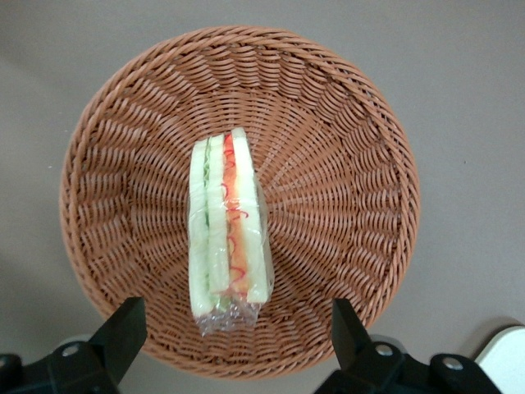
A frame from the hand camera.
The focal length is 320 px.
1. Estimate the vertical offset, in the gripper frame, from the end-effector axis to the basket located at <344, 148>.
0.079 m up.
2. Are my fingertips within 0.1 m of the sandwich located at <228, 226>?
Yes.
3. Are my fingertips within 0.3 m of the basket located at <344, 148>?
Yes.
